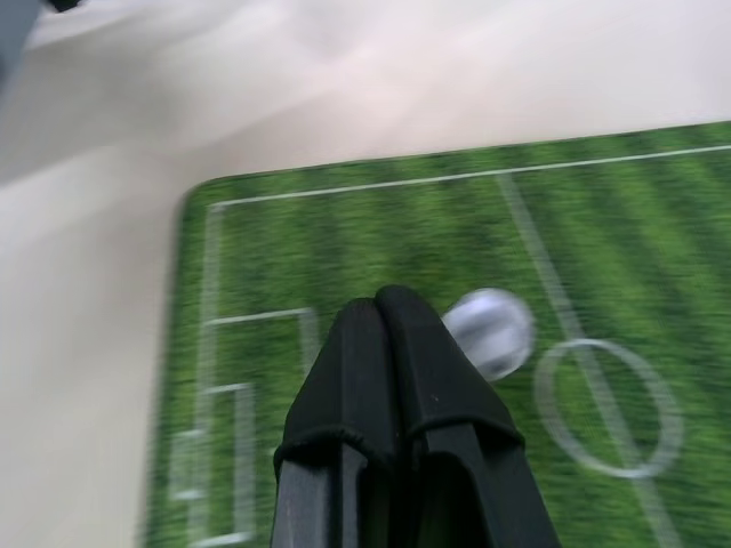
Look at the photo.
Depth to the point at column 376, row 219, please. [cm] ~15.8 centimeters
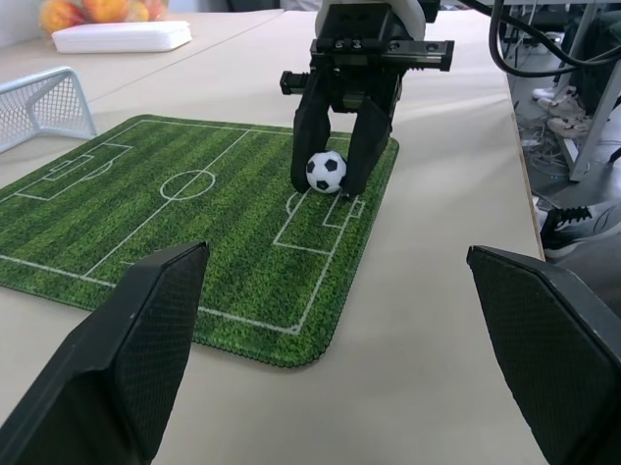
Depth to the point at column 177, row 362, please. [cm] ~8.1 centimeters
